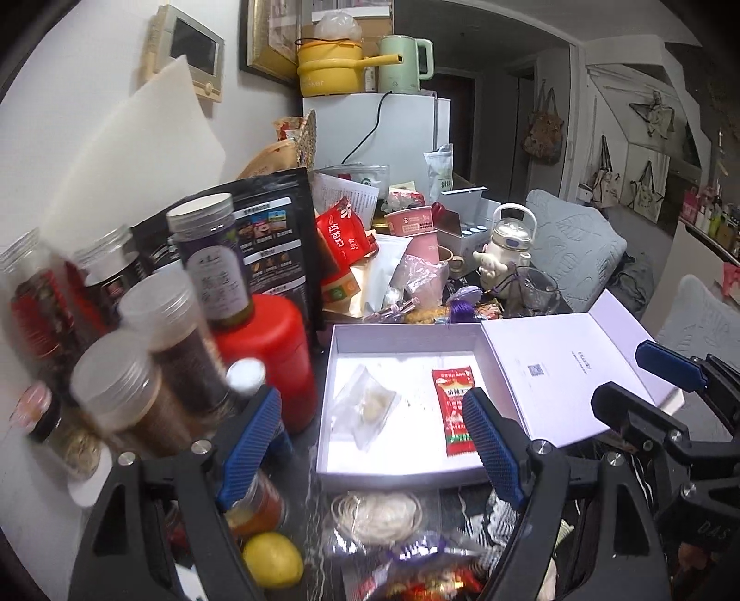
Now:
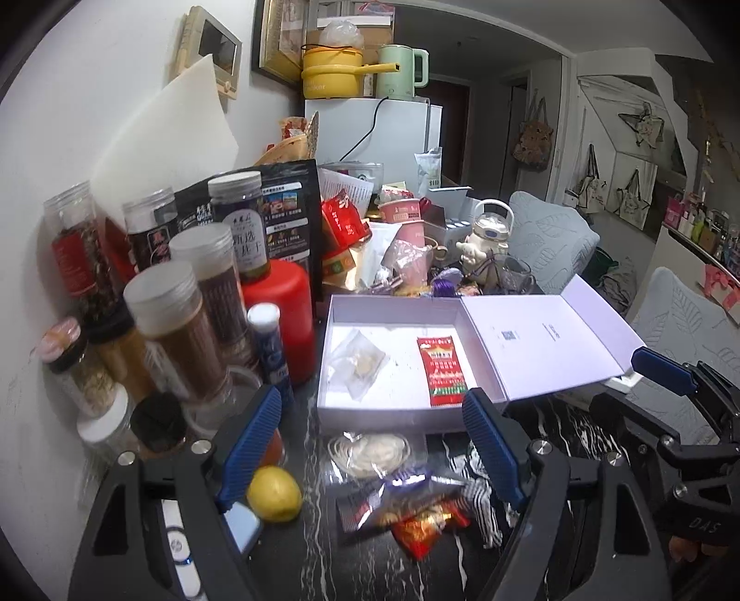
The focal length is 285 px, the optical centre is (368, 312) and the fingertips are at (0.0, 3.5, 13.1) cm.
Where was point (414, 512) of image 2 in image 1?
[423, 581]
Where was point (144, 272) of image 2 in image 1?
[93, 347]
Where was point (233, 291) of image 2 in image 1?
[203, 356]
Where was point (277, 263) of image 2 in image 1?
[264, 300]
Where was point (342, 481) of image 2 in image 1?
[347, 552]
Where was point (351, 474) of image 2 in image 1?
[356, 540]
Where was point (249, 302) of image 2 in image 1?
[229, 358]
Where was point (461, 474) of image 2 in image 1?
[477, 539]
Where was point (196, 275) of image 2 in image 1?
[151, 348]
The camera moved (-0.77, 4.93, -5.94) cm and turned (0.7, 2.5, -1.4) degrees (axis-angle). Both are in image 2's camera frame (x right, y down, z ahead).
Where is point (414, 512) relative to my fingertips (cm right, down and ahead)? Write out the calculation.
Same point in image 1: (423, 581)
Lens distortion: too large to triangulate
Depth ≈ 22.2 cm
Right of the camera ≈ 4.4 cm
Down from the camera ≈ 19.2 cm
From the fingertips = (right, down, depth) - fingertips = (4.4, 19.2, 22.2) - (0.0, 3.5, 13.1) = (4.4, 15.7, 9.1) cm
Between the fingers? no
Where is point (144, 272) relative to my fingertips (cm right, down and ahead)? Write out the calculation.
Same point in image 1: (93, 347)
Lens distortion: too large to triangulate
Depth ≈ 16.7 cm
Right of the camera ≈ -17.2 cm
Down from the camera ≈ -3.1 cm
From the fingertips = (right, down, depth) - fingertips = (-17.2, -3.1, 16.7) - (0.0, 3.5, 13.1) = (-17.2, -6.6, 3.6) cm
Between the fingers? no
